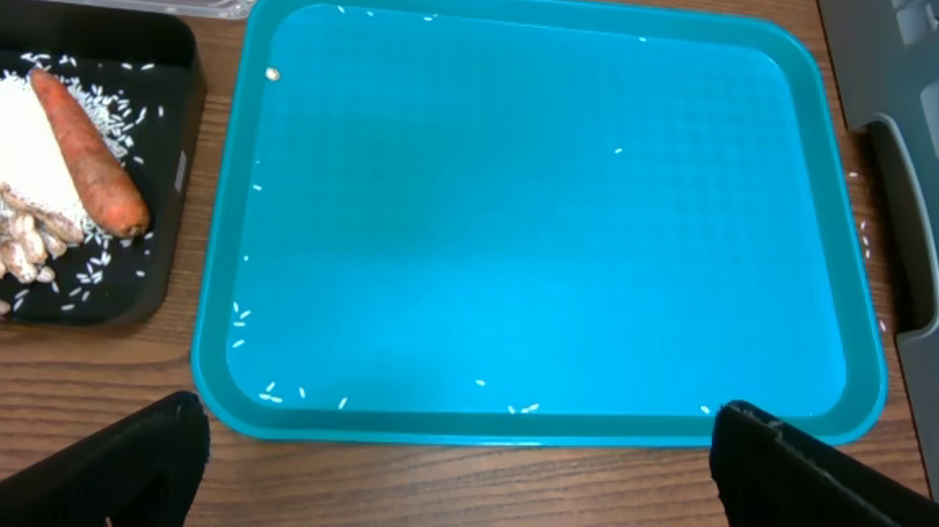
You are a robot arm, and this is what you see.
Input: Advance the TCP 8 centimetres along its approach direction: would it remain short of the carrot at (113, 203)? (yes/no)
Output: yes
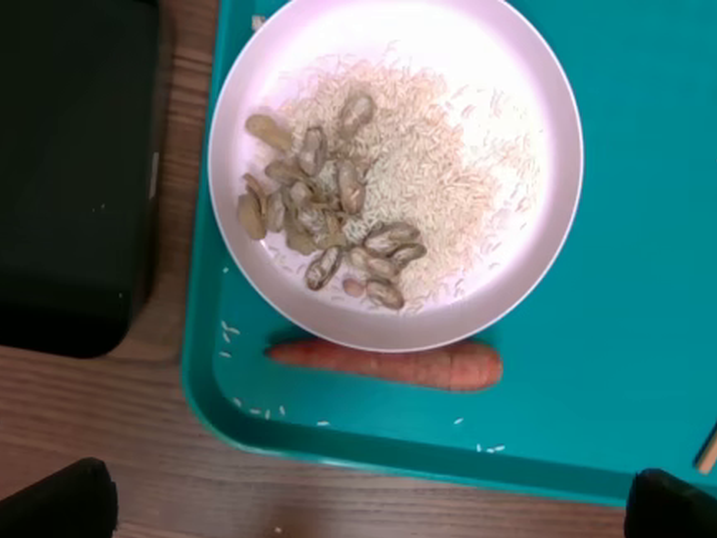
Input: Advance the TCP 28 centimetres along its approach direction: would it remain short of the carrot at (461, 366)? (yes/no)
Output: no
